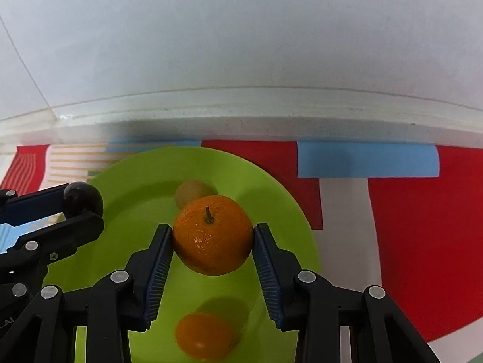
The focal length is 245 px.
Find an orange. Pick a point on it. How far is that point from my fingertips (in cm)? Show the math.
Where the fingertips would meet: at (214, 231), depth: about 12.9 cm
Orange: at (213, 240), depth: about 10.3 cm
Ahead = object depth - fingertip depth = 10.3 - 12.9 = -2.6 cm
Right of the fingertips: about -0.1 cm
Down from the fingertips: about -0.3 cm
Straight-line distance = sqrt(ahead^2 + right^2 + down^2) = sqrt((-2.6)^2 + (-0.1)^2 + (-0.3)^2) = 2.6 cm
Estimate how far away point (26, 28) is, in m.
0.157
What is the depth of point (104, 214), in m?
0.197
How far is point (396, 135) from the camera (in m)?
0.180
